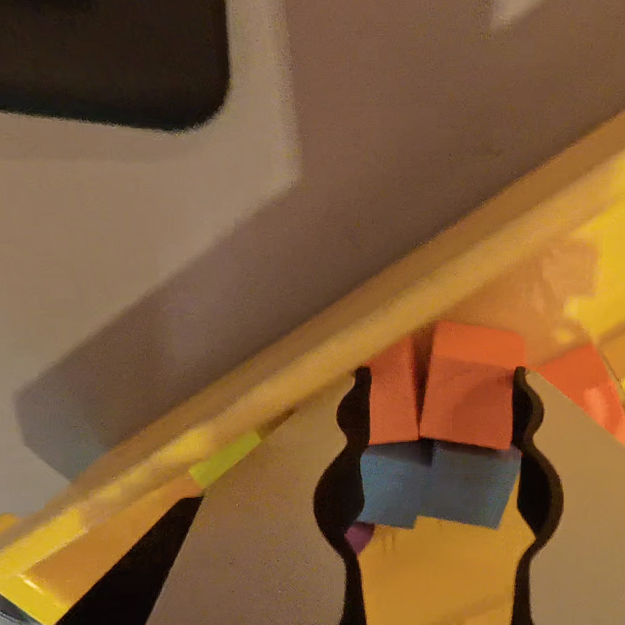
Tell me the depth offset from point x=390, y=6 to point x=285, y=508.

about -0.067 meters

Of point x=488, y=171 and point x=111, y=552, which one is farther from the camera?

point x=111, y=552

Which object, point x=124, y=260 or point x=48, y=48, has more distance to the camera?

point x=124, y=260

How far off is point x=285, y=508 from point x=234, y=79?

about 0.118 meters

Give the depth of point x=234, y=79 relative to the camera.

about 0.169 meters

